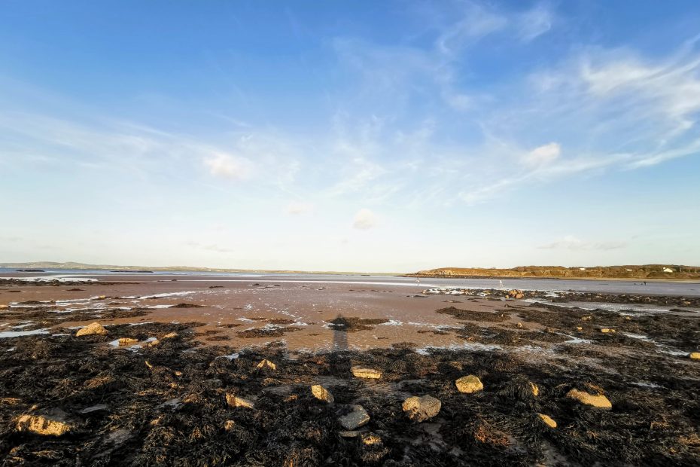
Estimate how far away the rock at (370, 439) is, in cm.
416.0
